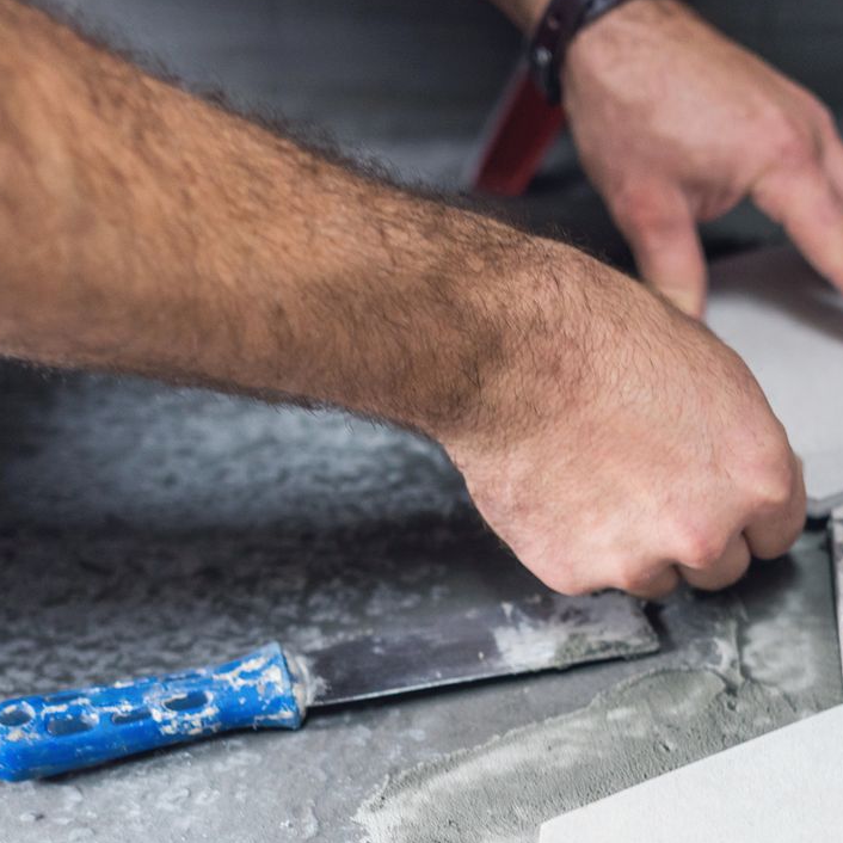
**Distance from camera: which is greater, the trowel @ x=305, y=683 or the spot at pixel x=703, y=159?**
The spot at pixel x=703, y=159.

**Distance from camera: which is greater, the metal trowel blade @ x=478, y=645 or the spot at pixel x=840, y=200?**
The spot at pixel x=840, y=200.

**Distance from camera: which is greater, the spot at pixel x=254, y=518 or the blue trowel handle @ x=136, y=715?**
The spot at pixel x=254, y=518.

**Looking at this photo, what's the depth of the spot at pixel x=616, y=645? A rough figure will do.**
69 centimeters.

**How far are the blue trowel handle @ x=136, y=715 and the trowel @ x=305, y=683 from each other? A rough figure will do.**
6 centimeters.

